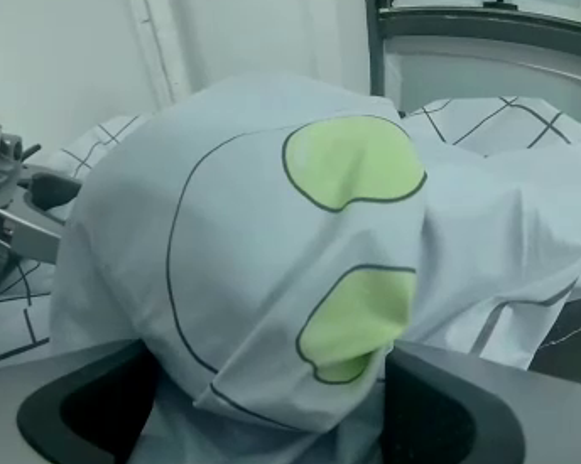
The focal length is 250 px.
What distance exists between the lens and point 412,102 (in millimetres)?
920

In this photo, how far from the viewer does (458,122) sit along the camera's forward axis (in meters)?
0.211

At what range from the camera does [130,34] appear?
93.6 cm

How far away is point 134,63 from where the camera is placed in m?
1.016

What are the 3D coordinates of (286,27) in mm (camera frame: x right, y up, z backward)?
(2, 670, -696)

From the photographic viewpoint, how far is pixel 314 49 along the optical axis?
27.54 inches

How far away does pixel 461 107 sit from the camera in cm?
21.5

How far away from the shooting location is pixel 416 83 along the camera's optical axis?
86.5cm

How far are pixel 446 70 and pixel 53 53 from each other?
5.399 ft

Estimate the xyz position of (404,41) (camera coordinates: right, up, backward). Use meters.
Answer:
(0.442, 0.695, -0.775)

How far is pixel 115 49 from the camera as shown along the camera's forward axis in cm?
91.3

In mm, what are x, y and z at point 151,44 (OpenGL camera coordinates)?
(-564, 784, -807)

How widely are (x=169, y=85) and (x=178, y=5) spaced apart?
385 mm

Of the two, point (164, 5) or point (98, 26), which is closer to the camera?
point (164, 5)

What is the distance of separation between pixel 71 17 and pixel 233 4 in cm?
80.7

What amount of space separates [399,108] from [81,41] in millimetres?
1484

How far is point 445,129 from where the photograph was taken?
0.220 meters

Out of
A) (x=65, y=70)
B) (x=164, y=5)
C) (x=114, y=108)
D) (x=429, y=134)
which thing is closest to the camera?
(x=429, y=134)

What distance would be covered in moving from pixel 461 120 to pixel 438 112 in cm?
3.4

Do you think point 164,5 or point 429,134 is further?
point 164,5

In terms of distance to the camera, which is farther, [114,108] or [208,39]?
[114,108]

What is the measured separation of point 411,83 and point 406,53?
0.390ft

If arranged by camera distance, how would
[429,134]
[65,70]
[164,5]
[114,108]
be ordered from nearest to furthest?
[429,134], [164,5], [65,70], [114,108]
